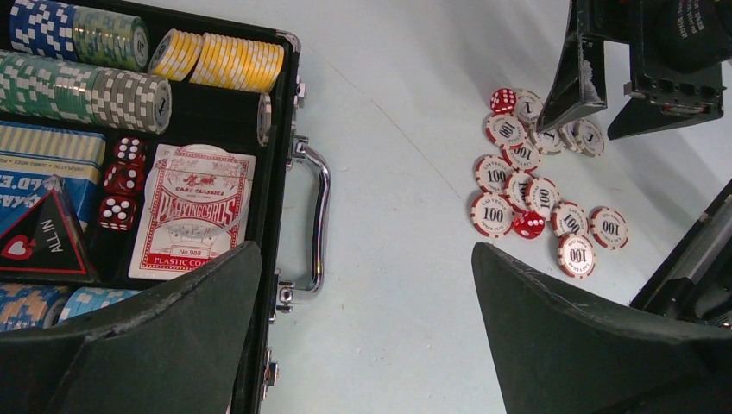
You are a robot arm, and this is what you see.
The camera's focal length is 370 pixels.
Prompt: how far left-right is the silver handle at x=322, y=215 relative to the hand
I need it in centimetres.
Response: It comes to 3.2 centimetres left.

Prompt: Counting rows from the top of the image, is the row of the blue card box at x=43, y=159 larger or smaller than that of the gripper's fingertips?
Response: The row number is smaller for the blue card box at x=43, y=159.

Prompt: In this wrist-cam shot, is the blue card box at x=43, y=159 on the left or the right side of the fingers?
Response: I'd say left.

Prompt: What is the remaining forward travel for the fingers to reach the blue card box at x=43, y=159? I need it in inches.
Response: Estimated 3.4 inches.

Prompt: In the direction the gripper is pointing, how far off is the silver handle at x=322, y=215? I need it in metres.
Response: Still 0.092 metres.

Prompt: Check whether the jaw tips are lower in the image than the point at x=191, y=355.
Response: No.

